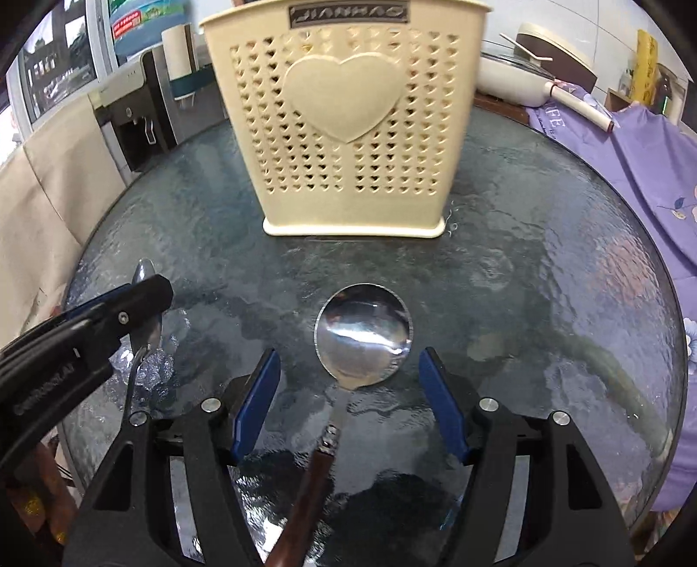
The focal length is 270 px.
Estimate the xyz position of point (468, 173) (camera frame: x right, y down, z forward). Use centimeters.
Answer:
(12.6, -11.4, 24.6)

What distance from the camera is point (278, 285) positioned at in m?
0.17

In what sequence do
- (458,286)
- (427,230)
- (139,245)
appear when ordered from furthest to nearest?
(139,245), (427,230), (458,286)

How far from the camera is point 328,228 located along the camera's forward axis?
0.616ft

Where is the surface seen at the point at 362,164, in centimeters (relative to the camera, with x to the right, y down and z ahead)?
(0.8, -6.8, 14.5)

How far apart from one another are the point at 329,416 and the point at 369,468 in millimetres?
32

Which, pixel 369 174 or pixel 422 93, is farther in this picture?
pixel 369 174

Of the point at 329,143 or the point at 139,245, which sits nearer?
the point at 329,143

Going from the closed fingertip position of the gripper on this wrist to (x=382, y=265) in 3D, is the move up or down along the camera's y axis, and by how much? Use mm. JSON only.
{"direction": "up", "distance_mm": 47}

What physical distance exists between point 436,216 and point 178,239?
0.21 metres

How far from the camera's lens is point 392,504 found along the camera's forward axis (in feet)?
0.29

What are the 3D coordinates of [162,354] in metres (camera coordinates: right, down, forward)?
(-0.120, 0.047, 0.138)

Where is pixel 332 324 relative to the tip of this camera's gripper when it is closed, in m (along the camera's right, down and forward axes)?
(-0.009, -0.016, -0.001)

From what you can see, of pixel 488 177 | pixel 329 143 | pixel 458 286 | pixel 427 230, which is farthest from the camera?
pixel 488 177

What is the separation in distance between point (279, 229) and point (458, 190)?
0.16 m

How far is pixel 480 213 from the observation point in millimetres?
205

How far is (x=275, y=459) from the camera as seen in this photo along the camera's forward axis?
0.10m

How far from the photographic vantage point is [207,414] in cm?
6.8

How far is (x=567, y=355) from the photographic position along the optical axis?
12.5 cm

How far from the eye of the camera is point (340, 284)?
0.17 m

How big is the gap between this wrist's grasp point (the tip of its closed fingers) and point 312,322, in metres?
0.03

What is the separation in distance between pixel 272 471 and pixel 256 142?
175mm

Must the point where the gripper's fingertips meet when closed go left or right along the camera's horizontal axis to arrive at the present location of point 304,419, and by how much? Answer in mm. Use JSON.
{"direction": "left", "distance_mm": 22}

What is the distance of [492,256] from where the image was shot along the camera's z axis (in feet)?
0.58

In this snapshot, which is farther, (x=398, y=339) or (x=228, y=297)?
(x=228, y=297)

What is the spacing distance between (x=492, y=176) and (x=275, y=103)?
0.767ft

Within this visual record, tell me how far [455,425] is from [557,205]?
27.7 centimetres
